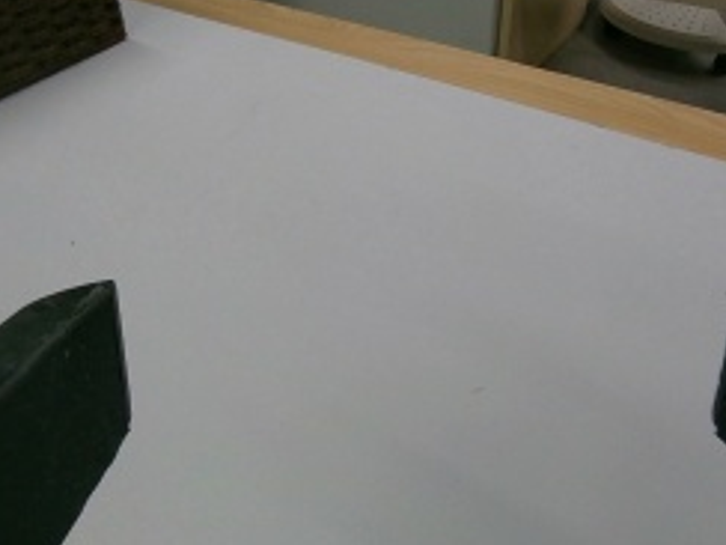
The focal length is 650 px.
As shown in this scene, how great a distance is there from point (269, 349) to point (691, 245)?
0.693ft

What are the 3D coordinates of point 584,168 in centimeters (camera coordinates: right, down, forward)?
(12.7, -6.0, 36.9)

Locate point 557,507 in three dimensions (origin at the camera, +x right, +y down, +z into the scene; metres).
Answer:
(0.067, 0.081, 0.222)

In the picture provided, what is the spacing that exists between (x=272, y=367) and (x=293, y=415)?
26 millimetres

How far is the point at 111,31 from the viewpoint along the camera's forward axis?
513 mm

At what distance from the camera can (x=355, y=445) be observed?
0.244m

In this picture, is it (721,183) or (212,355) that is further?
(721,183)

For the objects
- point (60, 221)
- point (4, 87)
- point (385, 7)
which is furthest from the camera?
point (385, 7)

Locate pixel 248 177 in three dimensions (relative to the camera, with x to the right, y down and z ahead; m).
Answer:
(-0.067, -0.056, 0.377)

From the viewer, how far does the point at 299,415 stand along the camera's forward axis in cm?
25.5

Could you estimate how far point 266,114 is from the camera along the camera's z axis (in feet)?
1.414

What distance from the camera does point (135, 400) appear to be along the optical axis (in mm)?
263

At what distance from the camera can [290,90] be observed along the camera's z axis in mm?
453

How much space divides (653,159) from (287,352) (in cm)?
24.3

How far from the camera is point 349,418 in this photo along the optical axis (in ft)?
0.831

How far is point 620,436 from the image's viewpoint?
0.792 feet

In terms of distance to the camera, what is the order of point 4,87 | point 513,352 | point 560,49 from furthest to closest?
point 560,49 → point 4,87 → point 513,352

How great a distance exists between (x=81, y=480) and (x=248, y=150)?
339mm

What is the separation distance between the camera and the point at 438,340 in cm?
28.0

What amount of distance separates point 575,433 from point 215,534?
0.444 feet

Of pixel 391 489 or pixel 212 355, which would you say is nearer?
pixel 391 489

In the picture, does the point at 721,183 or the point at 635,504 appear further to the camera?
the point at 721,183

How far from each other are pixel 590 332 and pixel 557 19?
1.590m
